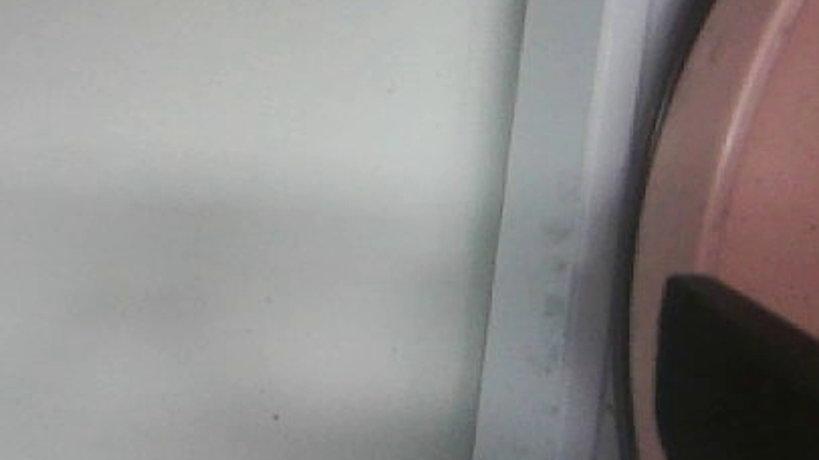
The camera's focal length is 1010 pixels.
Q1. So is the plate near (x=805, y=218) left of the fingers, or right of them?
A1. The plate near (x=805, y=218)? right.

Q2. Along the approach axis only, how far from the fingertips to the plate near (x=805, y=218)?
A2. 45 mm ahead.

